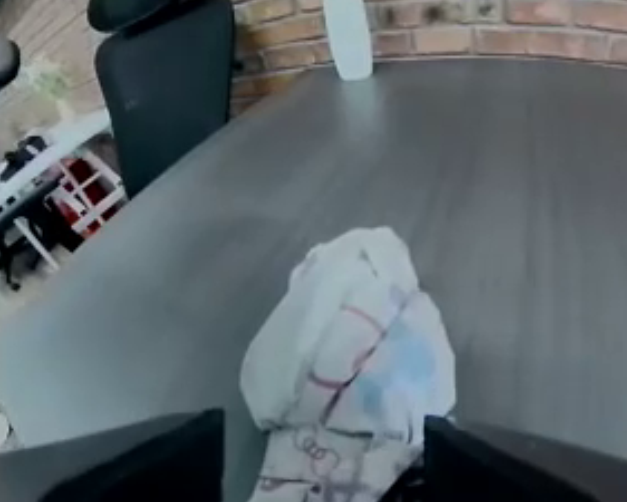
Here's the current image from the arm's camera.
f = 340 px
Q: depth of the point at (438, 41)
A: 0.58m
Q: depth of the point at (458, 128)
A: 0.37m
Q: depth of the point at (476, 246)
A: 0.23m
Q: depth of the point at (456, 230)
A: 0.25m
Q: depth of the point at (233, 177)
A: 0.40m
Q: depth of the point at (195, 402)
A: 0.19m
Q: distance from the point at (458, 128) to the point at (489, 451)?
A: 0.38m
